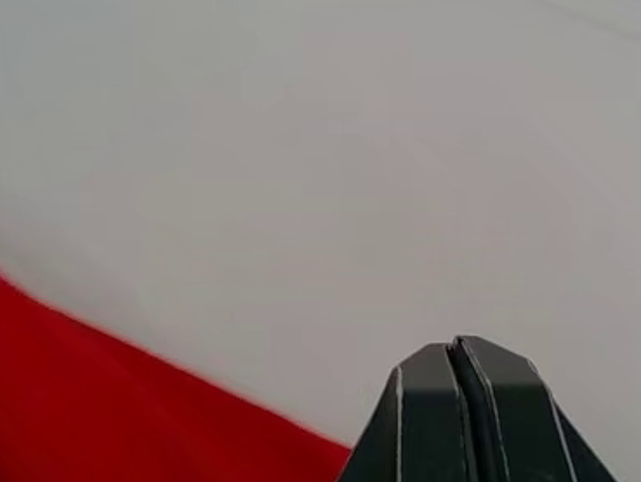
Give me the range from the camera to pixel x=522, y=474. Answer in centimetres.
5.9 centimetres
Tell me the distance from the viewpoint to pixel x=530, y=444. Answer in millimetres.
62 millimetres
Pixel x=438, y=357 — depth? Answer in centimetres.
8.2 centimetres
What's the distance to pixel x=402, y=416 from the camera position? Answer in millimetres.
69 millimetres
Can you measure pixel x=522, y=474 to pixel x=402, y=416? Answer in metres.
0.014 metres
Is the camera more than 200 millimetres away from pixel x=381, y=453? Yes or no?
no
